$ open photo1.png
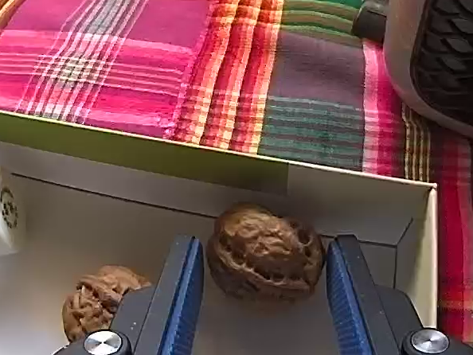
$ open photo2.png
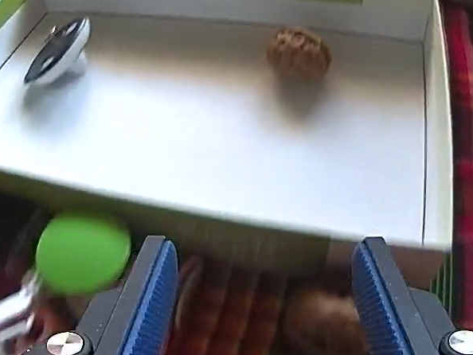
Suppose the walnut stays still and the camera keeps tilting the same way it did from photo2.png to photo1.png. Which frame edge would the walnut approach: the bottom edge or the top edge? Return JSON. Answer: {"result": "the bottom edge"}
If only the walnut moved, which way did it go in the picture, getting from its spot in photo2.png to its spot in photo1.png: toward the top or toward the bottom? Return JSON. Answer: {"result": "toward the bottom"}
